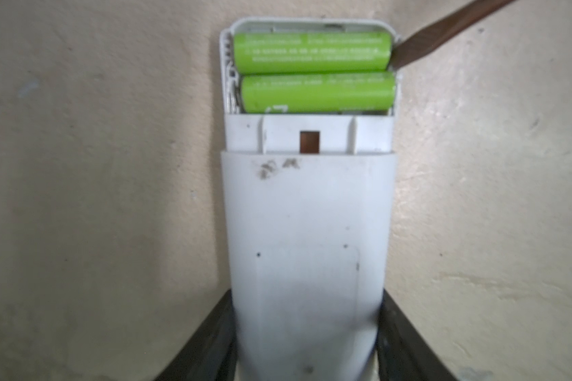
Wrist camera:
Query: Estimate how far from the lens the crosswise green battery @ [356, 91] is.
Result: 2.5 inches
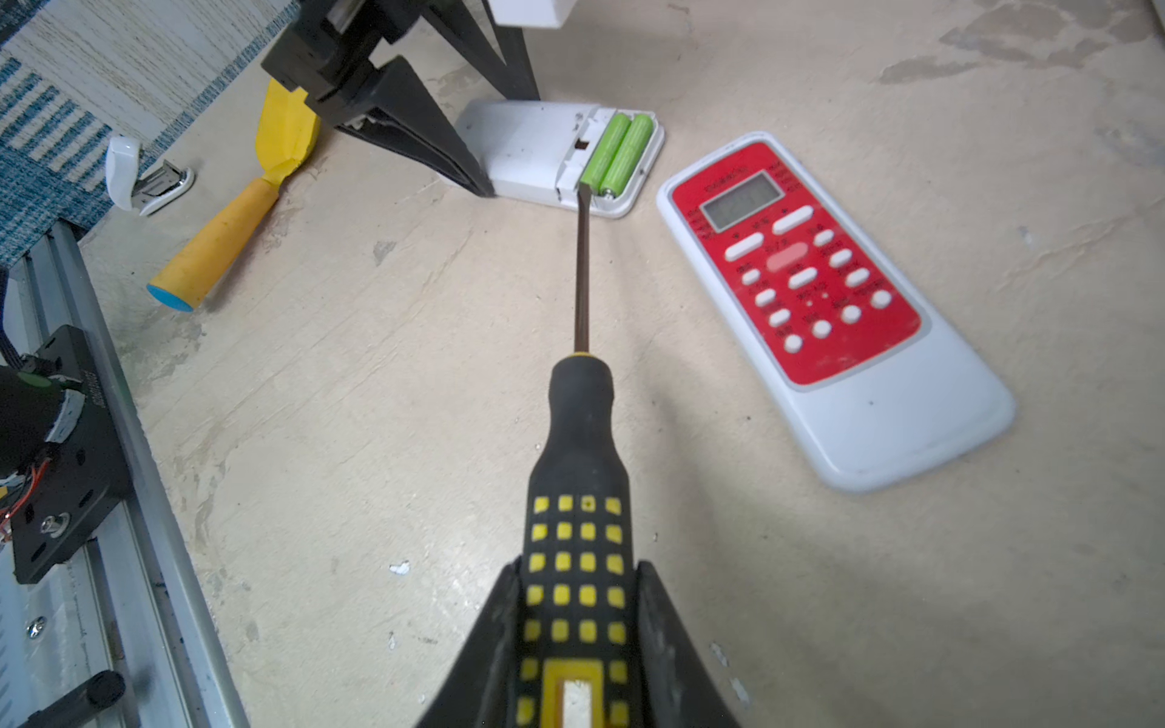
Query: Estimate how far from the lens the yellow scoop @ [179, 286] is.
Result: 10.1 inches
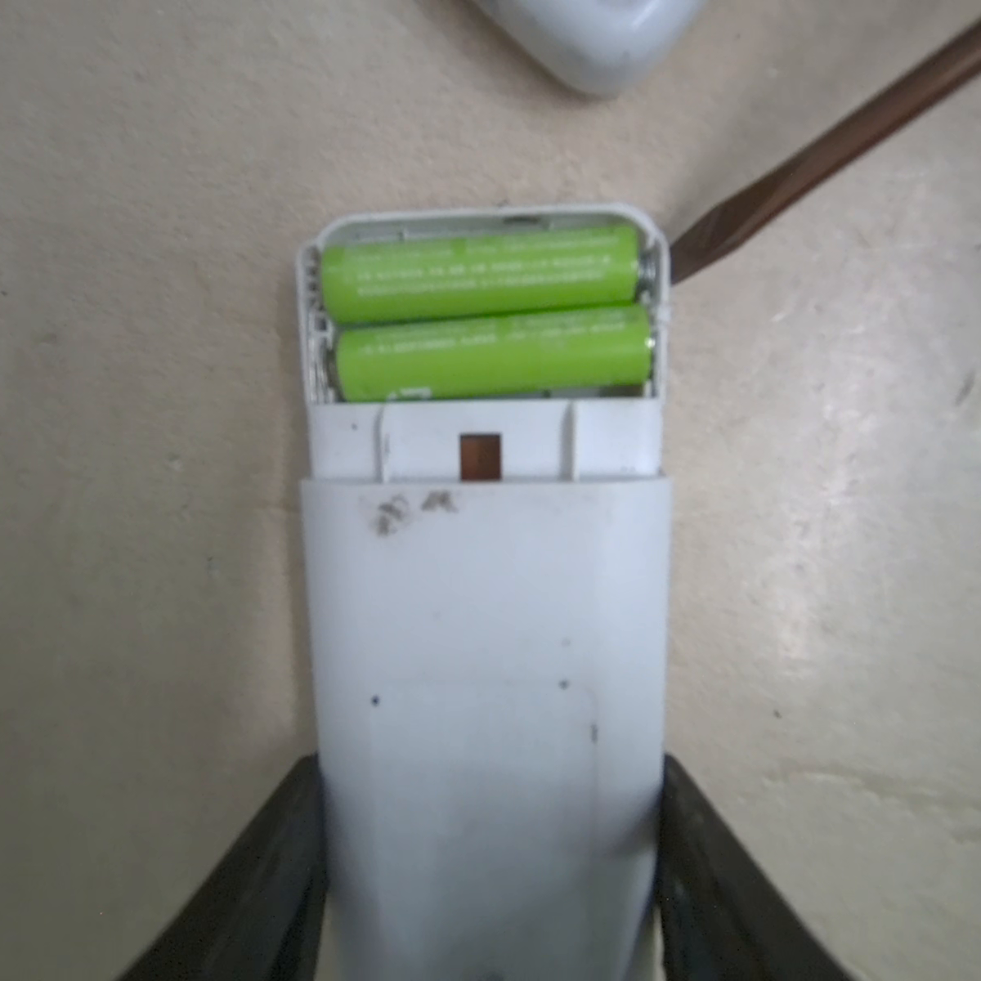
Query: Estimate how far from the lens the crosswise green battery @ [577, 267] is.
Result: 2.9 inches
